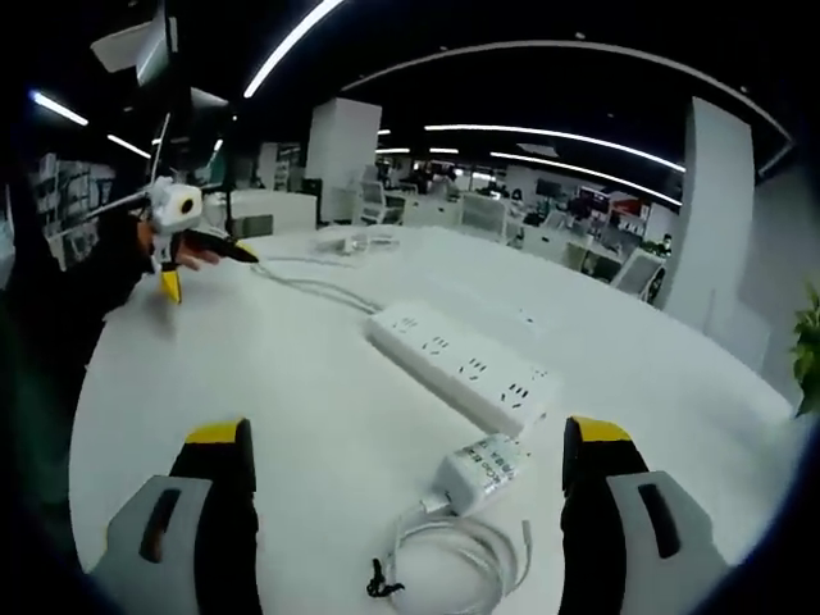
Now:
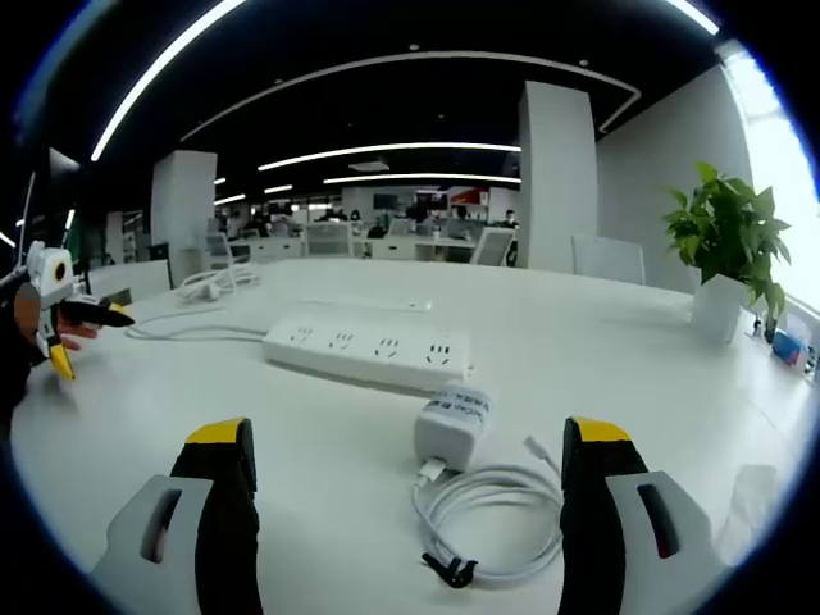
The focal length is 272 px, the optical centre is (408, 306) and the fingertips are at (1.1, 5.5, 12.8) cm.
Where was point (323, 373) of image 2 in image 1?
[411, 369]
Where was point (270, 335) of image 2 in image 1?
[379, 314]
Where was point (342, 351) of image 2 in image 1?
[432, 357]
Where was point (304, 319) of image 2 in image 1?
[413, 309]
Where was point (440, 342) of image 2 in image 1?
[522, 383]
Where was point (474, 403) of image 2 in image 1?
[502, 468]
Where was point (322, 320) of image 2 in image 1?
[429, 317]
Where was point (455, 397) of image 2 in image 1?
[490, 454]
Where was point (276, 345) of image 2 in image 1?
[378, 326]
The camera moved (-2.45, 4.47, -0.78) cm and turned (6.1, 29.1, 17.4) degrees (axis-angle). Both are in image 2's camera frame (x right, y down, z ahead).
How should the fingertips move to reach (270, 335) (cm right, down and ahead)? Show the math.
Match in image 1: (379, 314)
Lens distortion: small
With the camera's turn undone = (379, 314) rotated by (-6.1, -29.1, -17.4) degrees = (228, 383)
Disparity in y = 383 − 335 = 48 px
Pixels from centre = 383 − 306 = 77 px
Depth = (focal length × move down − pixels from centre × move ahead) ÷ disparity = (272 × 4.47 − 77 × (-0.78)) ÷ 48 = (1215.84 − (-60.06)) ÷ 48 = 1275.9 ÷ 48 = 26.6 cm
Right of the camera ≈ -14.8 cm
Down from the camera ≈ 3.1 cm
Offset = (right, down, depth) − fingertips = (-14.8, 3.1, 26.6) − (1.1, 5.5, 12.8) = (-15.9, -2.4, 13.8) cm
Would the fingertips close on that exact spot? no
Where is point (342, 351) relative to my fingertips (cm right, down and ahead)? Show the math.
Match in image 1: (432, 357)
Lens distortion: small
With the camera's turn undone = (432, 357) rotated by (-6.1, -29.1, -17.4) degrees = (309, 405)
Disparity in y = 405 − 351 = 54 px
Pixels from centre = 405 − 306 = 99 px
Depth = (focal length × move down − pixels from centre × move ahead) ÷ disparity = (272 × 4.47 − 99 × (-0.78)) ÷ 54 = (1215.84 − (-77.22)) ÷ 54 = 1293.06 ÷ 54 = 23.9 cm
Right of the camera ≈ -6.0 cm
Down from the camera ≈ 4.1 cm
Offset = (right, down, depth) − fingertips = (-6.0, 4.1, 23.9) − (1.1, 5.5, 12.8) = (-7.1, -1.4, 11.1) cm
Would the fingertips close on that exact spot? no
